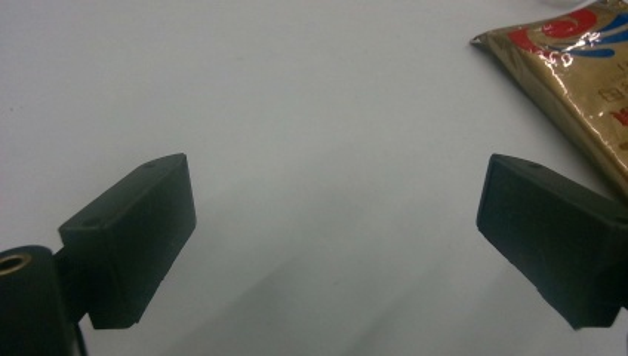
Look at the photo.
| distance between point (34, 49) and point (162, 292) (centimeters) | 20.3 |
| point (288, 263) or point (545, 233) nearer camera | point (545, 233) |
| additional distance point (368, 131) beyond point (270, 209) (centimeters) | 3.1 |
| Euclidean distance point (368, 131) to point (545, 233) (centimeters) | 10.8 |
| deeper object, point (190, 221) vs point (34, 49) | point (34, 49) |
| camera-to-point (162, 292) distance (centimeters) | 11.6 |
